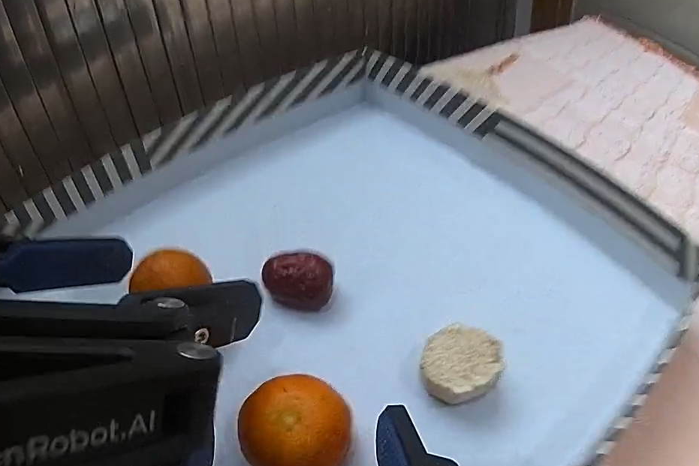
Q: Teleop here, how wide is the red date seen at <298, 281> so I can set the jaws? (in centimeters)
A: 2.6
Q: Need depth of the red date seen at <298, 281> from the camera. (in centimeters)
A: 17.1
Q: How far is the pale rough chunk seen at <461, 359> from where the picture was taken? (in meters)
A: 0.140
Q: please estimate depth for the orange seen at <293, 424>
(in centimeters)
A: 12.1
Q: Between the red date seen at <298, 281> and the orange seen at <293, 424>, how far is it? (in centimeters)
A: 6.4
